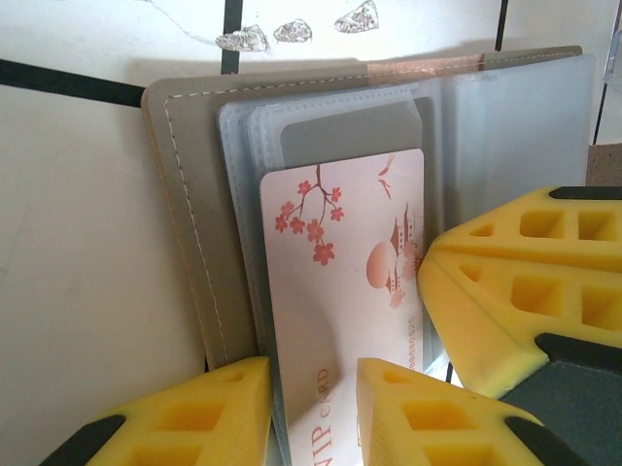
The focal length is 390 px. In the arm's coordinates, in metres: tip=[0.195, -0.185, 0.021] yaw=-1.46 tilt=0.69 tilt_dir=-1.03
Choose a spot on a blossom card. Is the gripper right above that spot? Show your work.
Blossom card: pixel (340, 282)
Where the gripper would land: (314, 374)
Error right in the image ≈ 0.008 m
Error up in the image ≈ 0.022 m
Image right, in the arm's axes = (cos(yaw), sin(yaw)) = (cos(-1.46), sin(-1.46)) = (0.111, -0.994)
Image up, in the arm's axes = (-sin(yaw), cos(yaw)) = (0.994, 0.111)
Move = error right * image right + error up * image up = 0.008 * (0.111, -0.994) + 0.022 * (0.994, 0.111) = (0.023, -0.006) m
Goal = tip + move = (0.195, -0.185) + (0.023, -0.006) = (0.218, -0.191) m
Distance to move = sqrt(0.023^2 + (-0.006)^2) = 0.024 m
Lined up (within 0.02 m)? 0.024 >= 0.02, so no
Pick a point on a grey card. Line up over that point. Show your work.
Grey card: pixel (350, 131)
Where the gripper would land: (314, 374)
Error right in the image ≈ 0.010 m
Error up in the image ≈ 0.058 m
Image right, in the arm's axes = (cos(yaw), sin(yaw)) = (cos(-1.46), sin(-1.46)) = (0.111, -0.994)
Image up, in the arm's axes = (-sin(yaw), cos(yaw)) = (0.994, 0.111)
Move = error right * image right + error up * image up = 0.010 * (0.111, -0.994) + 0.058 * (0.994, 0.111) = (0.059, -0.004) m
Goal = tip + move = (0.195, -0.185) + (0.059, -0.004) = (0.254, -0.189) m
Distance to move = sqrt(0.059^2 + (-0.004)^2) = 0.059 m
Lined up to begin with (within 0.02 m)? 0.059 >= 0.02, so no
